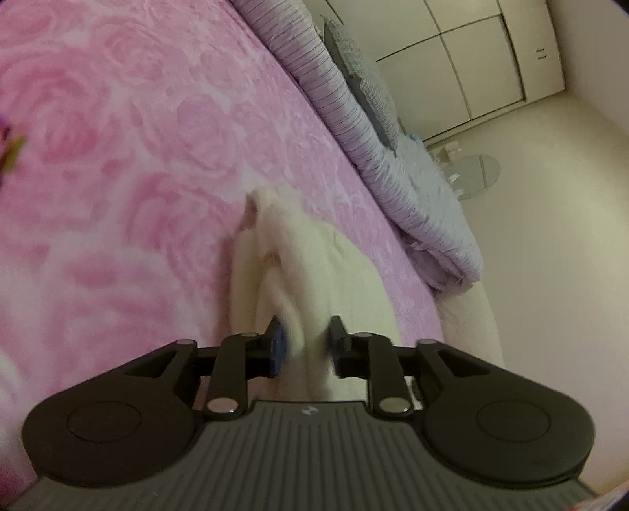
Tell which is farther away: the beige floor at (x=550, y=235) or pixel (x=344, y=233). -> beige floor at (x=550, y=235)
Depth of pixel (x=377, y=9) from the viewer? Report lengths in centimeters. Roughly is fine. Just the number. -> 142
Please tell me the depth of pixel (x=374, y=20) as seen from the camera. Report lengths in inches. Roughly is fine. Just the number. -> 59
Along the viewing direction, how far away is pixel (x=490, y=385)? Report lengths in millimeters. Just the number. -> 60
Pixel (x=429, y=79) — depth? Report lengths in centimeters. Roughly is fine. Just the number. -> 184
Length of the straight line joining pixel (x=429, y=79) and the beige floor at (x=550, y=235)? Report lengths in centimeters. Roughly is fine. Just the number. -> 144
